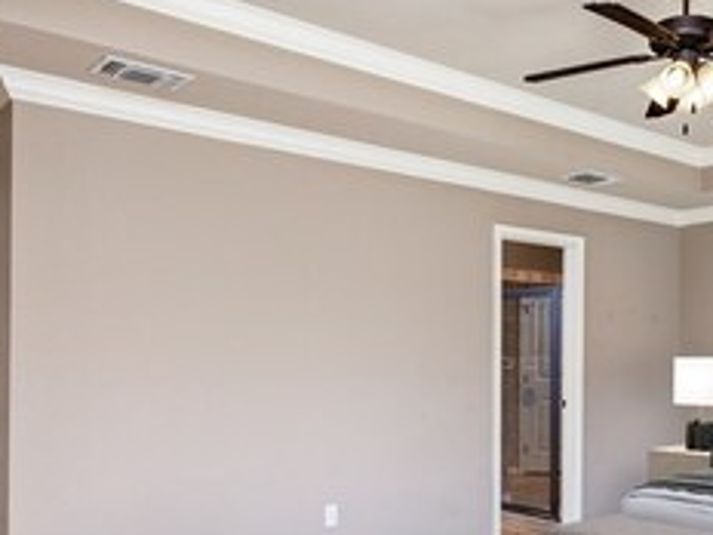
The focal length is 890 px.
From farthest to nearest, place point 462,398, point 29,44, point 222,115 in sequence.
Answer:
point 462,398, point 222,115, point 29,44

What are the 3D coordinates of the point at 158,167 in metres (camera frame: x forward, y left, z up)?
(4.25, 0.84, 0.42)

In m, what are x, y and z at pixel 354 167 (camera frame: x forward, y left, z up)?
(4.82, -0.03, 0.51)

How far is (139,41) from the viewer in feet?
11.9

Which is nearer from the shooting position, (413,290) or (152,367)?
(152,367)

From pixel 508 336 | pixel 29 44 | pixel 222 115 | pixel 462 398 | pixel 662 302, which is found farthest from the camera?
pixel 508 336

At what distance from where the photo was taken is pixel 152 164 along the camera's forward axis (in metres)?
4.24

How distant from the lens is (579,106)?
15.8ft

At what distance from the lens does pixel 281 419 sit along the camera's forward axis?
4499 mm

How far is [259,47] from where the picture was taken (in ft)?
12.7

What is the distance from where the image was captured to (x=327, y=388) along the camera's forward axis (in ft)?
15.3

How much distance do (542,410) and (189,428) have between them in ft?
11.9

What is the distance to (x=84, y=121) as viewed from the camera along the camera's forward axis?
4094 millimetres

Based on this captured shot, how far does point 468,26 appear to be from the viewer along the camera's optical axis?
378 cm

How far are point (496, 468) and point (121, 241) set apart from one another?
2533 millimetres

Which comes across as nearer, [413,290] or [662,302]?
[413,290]

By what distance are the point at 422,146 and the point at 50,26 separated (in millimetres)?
1913

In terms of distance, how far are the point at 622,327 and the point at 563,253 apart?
663 mm

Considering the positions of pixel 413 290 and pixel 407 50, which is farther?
pixel 413 290

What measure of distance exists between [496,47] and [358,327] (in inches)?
63.8

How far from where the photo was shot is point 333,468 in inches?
182

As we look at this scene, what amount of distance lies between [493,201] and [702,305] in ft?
6.28

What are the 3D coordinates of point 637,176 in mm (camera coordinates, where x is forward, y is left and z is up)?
(5313, -1734, 554)
